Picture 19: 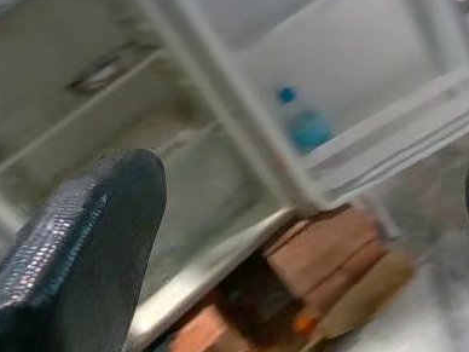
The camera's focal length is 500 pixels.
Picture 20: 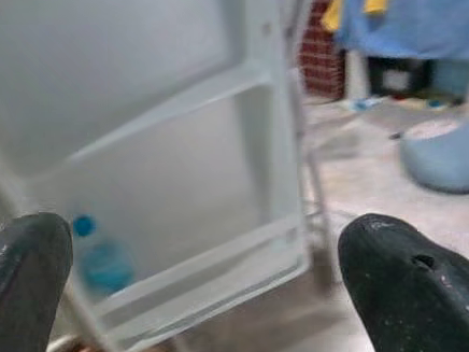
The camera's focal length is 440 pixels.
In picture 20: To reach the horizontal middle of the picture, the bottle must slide right.
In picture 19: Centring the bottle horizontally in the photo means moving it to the left.
